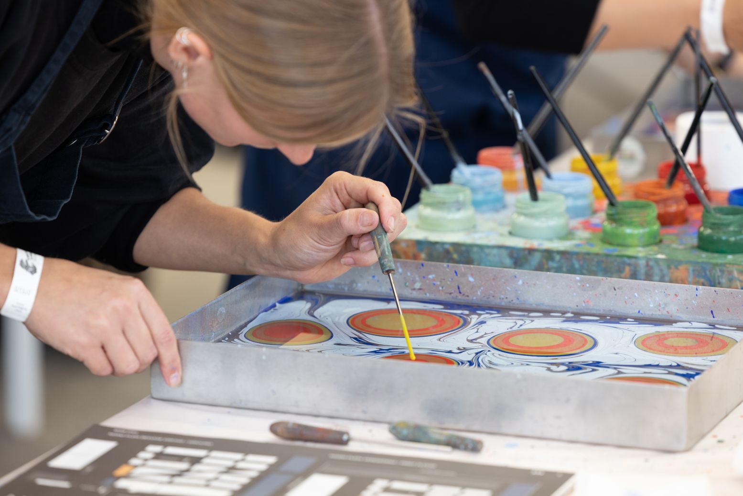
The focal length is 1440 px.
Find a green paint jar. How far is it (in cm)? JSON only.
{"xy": [631, 224], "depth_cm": 161.3}
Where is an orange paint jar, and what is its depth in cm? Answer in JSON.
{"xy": [664, 200], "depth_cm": 170.8}
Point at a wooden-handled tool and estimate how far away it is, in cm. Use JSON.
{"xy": [388, 269], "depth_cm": 142.5}
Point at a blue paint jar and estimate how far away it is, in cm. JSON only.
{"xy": [481, 186], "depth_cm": 179.1}
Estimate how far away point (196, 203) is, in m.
1.611
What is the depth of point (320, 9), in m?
1.236
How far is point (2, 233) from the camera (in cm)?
156.1
